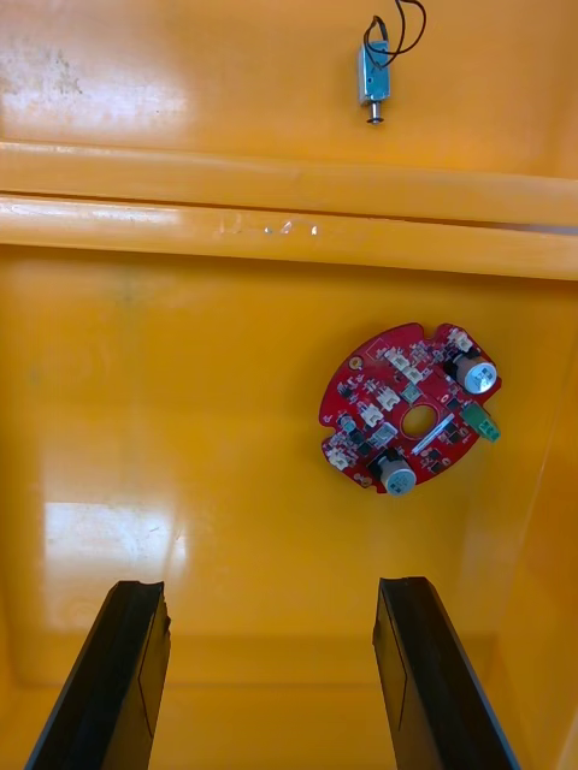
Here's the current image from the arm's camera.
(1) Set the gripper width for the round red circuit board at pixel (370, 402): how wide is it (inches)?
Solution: Around 3.6 in across.
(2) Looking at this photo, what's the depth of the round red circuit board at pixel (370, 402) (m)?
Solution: About 0.228 m from the camera.
